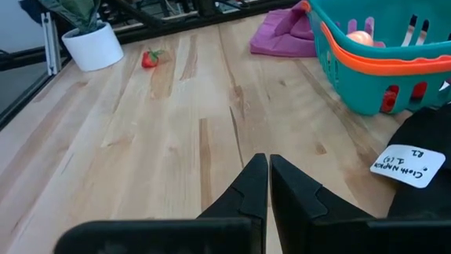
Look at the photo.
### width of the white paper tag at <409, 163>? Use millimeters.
47

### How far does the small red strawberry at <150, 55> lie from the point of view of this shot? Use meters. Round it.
0.51

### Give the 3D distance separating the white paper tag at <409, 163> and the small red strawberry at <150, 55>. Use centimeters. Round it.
48

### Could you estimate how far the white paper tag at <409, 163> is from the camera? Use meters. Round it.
0.21

